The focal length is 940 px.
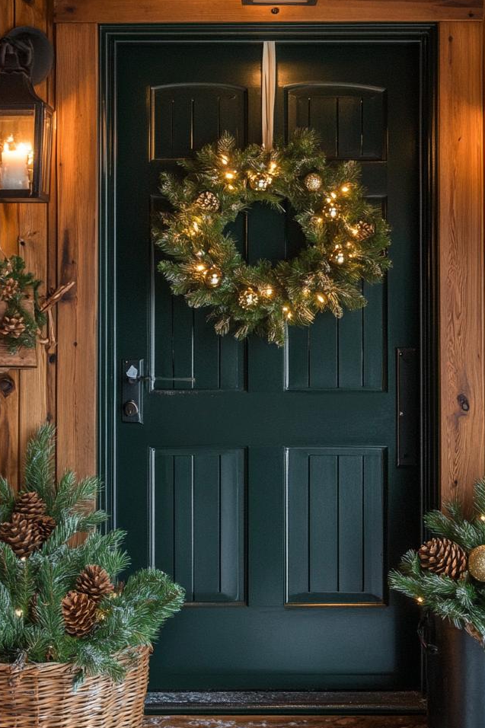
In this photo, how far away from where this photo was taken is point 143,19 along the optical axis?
2821 millimetres

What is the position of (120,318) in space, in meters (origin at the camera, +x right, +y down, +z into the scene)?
(-0.39, -0.15, 3.00)

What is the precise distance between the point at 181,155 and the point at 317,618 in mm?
1531

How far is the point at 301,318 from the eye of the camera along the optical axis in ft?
9.06

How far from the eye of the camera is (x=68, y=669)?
8.04ft

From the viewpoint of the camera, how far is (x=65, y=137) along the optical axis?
2844mm

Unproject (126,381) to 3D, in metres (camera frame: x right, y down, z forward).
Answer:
(-0.37, 0.06, 3.00)

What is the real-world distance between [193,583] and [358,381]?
0.83m

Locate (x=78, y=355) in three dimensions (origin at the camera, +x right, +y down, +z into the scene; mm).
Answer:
(-500, -28, 2866)

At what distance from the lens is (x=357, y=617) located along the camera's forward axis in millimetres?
2991

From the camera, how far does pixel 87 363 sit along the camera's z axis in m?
2.87

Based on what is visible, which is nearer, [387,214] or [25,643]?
[25,643]

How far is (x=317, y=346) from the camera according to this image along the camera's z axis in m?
2.99

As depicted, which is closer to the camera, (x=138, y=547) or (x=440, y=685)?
(x=440, y=685)

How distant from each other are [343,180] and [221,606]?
1386 millimetres

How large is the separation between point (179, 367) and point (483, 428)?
0.96 m

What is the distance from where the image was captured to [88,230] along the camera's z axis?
2850 mm

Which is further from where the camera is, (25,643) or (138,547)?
(138,547)

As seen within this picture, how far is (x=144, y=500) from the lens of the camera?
3.02m

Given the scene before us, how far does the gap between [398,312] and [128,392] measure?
0.90 m

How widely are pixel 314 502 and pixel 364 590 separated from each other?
32cm
